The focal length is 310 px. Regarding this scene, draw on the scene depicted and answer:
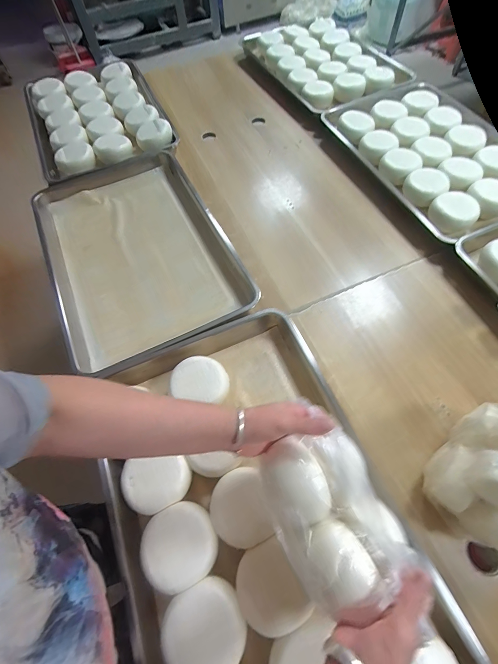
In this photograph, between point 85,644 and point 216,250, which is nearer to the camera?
point 85,644

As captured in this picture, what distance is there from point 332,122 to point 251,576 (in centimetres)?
115.2

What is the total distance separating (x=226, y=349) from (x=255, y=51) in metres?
1.26

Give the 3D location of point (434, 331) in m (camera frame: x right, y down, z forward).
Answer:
(0.382, -0.001, 0.641)

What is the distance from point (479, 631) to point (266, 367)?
482 mm

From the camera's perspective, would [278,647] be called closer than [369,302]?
Yes

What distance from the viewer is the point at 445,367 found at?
0.60 m

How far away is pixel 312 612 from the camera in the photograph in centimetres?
39.6

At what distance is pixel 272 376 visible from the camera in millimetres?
600

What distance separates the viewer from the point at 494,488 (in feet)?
1.28

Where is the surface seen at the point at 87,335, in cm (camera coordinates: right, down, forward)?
(-35.6, 0.7, 68.3)

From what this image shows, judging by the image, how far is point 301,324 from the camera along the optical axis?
2.148 feet

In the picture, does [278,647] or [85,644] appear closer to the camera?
[85,644]

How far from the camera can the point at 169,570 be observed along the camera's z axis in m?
0.43

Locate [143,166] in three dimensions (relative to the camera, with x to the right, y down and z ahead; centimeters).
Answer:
(-31.2, -48.8, 92.0)

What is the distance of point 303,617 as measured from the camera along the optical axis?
390mm

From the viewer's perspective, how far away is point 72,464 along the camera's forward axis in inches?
21.69

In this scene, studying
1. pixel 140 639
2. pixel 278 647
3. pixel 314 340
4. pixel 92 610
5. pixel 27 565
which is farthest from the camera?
pixel 314 340

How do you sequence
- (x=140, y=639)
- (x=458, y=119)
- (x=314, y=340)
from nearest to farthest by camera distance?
(x=140, y=639) → (x=314, y=340) → (x=458, y=119)

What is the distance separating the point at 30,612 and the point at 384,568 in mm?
309

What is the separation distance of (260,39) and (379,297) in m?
1.13

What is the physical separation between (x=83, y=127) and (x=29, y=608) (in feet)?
4.40

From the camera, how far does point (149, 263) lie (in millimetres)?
779
